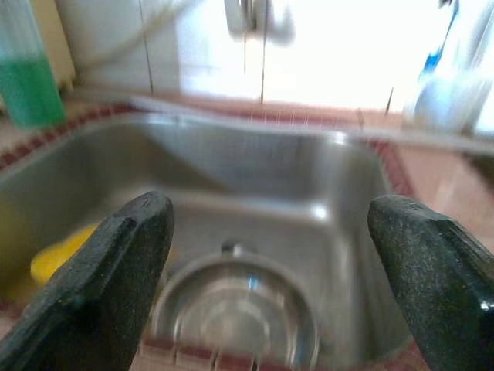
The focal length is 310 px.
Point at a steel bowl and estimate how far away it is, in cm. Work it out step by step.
Position in the image: (234, 301)
Edges: (166, 284), (313, 316)
Apparent size = sqrt((313 - 166)^2 + (316 - 284)^2) = 150 px
Physical size ≈ 16.0 cm
Distance from the camera = focal length * physical size / apparent size = 310 * 16.0 / 150 = 33.1 cm
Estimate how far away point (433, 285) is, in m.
0.07
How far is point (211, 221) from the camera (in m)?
0.48
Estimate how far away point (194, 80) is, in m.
0.51
